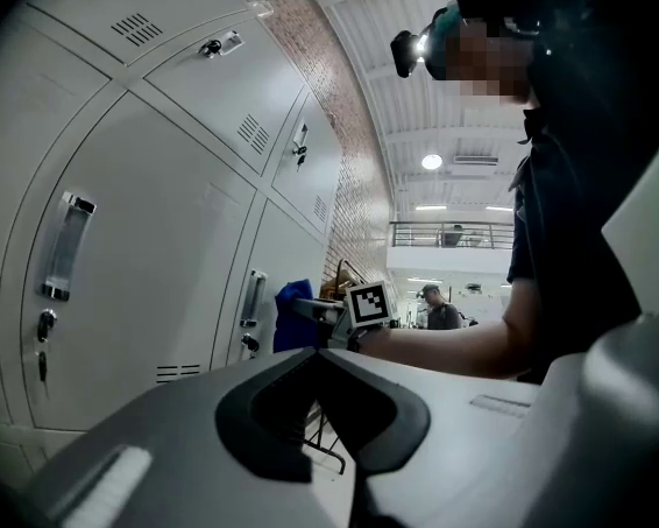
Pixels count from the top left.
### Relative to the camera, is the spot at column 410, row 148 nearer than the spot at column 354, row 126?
No.

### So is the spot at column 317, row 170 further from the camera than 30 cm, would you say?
Yes.

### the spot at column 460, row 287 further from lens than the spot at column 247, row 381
Yes.

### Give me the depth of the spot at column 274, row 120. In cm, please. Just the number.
32.2

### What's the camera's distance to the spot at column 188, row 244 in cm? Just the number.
19.5

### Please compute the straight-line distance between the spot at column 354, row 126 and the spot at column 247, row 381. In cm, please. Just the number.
324.2

